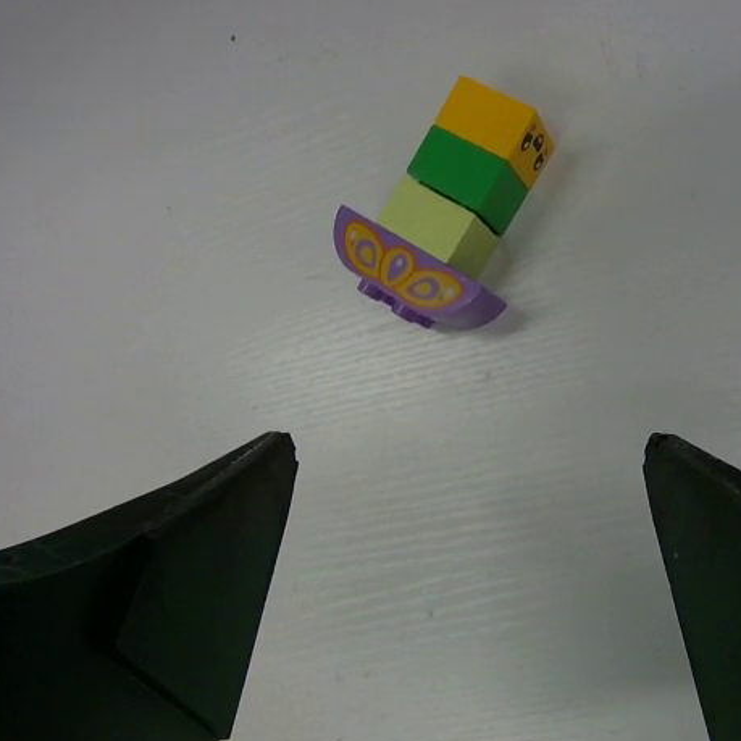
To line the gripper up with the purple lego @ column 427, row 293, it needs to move 0.014 m to the left.
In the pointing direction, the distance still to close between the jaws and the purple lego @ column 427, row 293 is 0.074 m.
